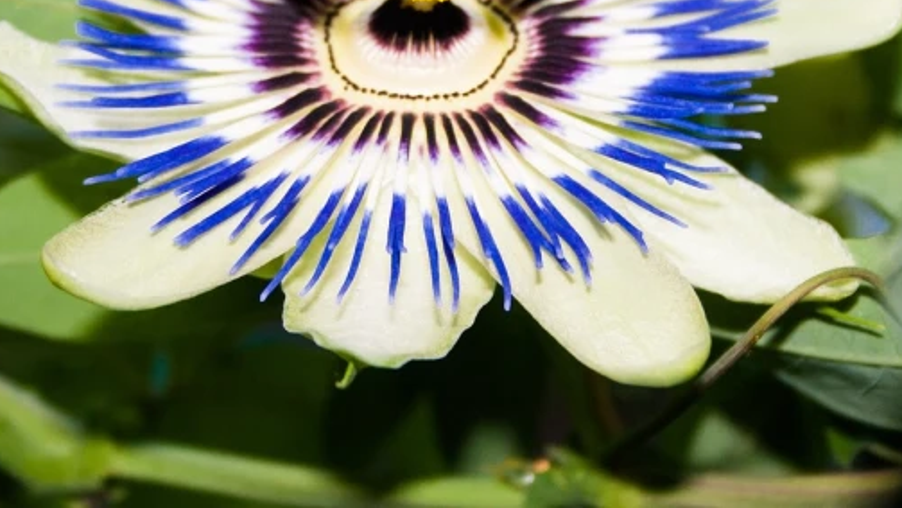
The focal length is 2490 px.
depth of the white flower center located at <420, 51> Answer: 229 millimetres
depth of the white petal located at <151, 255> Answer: 195 millimetres
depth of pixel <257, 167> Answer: 207 millimetres
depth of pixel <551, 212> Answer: 202 millimetres
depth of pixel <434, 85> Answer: 225 millimetres
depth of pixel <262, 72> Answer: 220 millimetres
